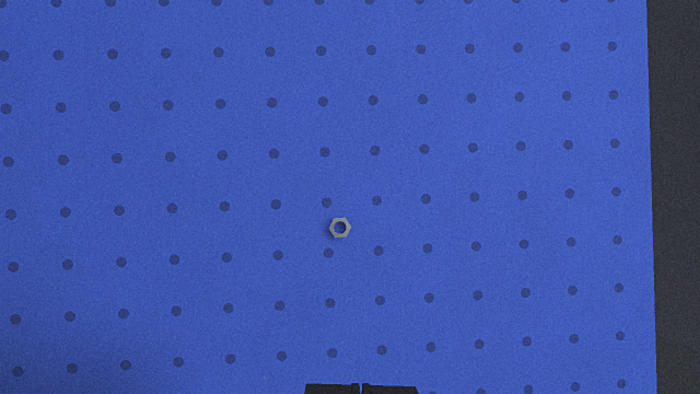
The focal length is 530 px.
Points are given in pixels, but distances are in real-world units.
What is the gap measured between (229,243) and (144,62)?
0.160 m

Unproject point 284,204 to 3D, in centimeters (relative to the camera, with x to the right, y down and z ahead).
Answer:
(-5.4, 0.6, 43.6)

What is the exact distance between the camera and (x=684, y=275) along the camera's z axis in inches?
30.03

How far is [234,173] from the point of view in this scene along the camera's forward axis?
433mm

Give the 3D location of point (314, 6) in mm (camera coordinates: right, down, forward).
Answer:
(-29, -157, 436)

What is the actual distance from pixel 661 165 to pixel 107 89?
76.8 cm

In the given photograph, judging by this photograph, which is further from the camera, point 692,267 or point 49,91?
point 692,267

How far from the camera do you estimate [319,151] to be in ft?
1.436

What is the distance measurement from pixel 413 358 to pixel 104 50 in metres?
0.357

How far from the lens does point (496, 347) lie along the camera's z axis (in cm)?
45.1

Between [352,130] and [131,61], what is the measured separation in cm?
18.6

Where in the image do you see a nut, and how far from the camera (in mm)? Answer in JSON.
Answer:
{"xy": [342, 233], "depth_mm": 431}

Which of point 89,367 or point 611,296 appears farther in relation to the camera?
point 611,296

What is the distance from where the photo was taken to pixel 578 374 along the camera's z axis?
1.500 ft

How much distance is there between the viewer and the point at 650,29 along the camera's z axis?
0.818m

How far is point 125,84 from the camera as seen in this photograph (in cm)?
42.5

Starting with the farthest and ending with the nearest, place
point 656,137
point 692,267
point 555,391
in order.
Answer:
1. point 656,137
2. point 692,267
3. point 555,391

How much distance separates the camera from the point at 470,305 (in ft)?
1.474
